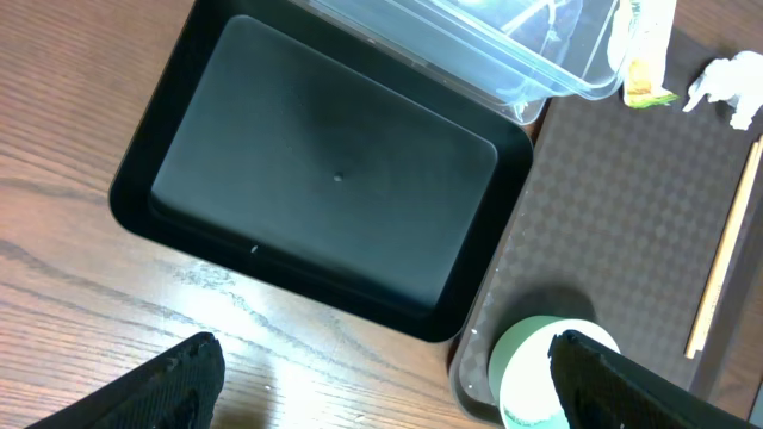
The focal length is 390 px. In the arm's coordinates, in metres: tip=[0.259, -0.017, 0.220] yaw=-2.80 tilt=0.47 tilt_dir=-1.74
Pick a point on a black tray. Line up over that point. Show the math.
Black tray: at (318, 172)
Spot straight below the gripper: (315, 241)
Error right in the picture ≈ 0.003 m
Error up in the picture ≈ 0.057 m
Picture right, in the arm's axes = (cos(yaw), sin(yaw)) = (cos(-2.80), sin(-2.80)) = (-0.942, -0.335)
Picture up, in the arm's axes = (-sin(yaw), cos(yaw)) = (0.335, -0.942)
Move = error right * picture right + error up * picture up = 0.003 * (-0.942, -0.335) + 0.057 * (0.335, -0.942) = (0.016, -0.055) m
Target = tip + move = (0.259, -0.017) + (0.016, -0.055) = (0.275, -0.072) m
Distance to move = sqrt(0.016^2 + (-0.055)^2) = 0.057 m
Lined up already (within 0.02 m)? 0.057 >= 0.02, so no
